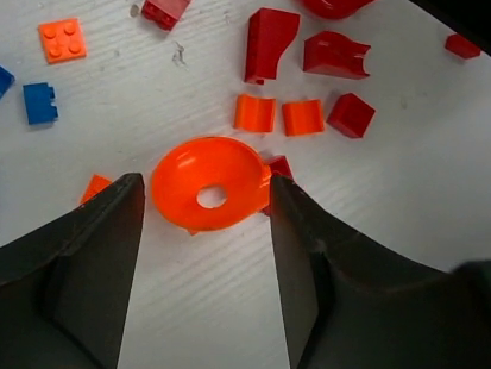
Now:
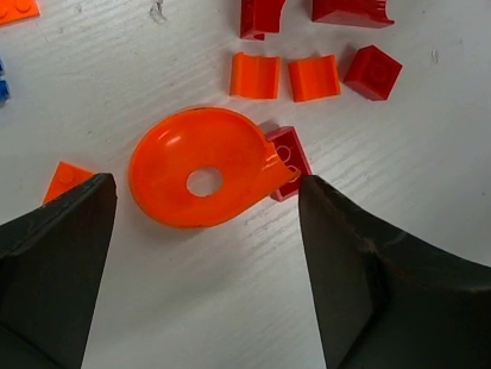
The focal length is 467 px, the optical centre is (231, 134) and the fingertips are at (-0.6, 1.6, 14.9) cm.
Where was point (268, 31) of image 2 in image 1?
[266, 77]
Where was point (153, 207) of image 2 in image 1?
[171, 216]
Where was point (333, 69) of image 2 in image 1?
[319, 111]
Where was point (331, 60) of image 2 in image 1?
[317, 103]
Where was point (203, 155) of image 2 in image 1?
[212, 174]
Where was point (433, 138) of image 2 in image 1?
[401, 172]
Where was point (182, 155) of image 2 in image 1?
[194, 174]
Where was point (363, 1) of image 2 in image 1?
[344, 57]
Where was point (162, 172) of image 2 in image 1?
[178, 186]
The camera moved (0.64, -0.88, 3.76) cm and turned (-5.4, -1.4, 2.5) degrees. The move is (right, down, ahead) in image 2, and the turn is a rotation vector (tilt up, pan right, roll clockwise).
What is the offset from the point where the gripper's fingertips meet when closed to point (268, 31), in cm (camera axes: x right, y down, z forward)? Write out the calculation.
Same point in image 1: (266, 77)
Lens distortion: small
With the camera's turn undone = (266, 77) rotated by (5.4, 1.4, -2.5) degrees = (275, 30)
Parallax in x = 275 - 268 = 7 px, too small to triangulate
Depth by eye ≈ 16.5 cm
Right of the camera = (x - centre x) * depth / focal length = (268 - 231) * 16.5 / 467 = 1.3 cm
Down from the camera = (y - centre y) * depth / focal length = (31 - 134) * 16.5 / 467 = -3.6 cm
From the fingertips = (right, down, depth) - fingertips = (1.3, -3.6, 16.5) - (-0.6, 1.6, 14.9) = (1.9, -5.2, 1.6) cm
Between the fingers? no
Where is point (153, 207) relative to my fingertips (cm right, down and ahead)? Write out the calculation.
Same point in image 1: (171, 216)
Lens distortion: small
With the camera's turn undone = (171, 216) rotated by (5.4, 1.4, -2.5) degrees = (186, 173)
Parallax in y = 173 - 207 = -34 px
Pixels from centre = 173 - 134 = 39 px
Depth = (focal length * move down - pixels from centre * move ahead) / parallax = (467 * (-0.88) - 39 * 3.76) / (-34) = (-410.96 - 146.64) / (-34) = -557.6 / (-34) = 16.4 cm
Right of the camera = (x - centre x) * depth / focal length = (153 - 231) * 16.4 / 467 = -2.7 cm
Down from the camera = (y - centre y) * depth / focal length = (207 - 134) * 16.4 / 467 = 2.6 cm
From the fingertips = (right, down, depth) - fingertips = (-2.7, 2.6, 16.4) - (-0.6, 1.6, 14.9) = (-2.1, 1.0, 1.5) cm
Between the fingers? maybe
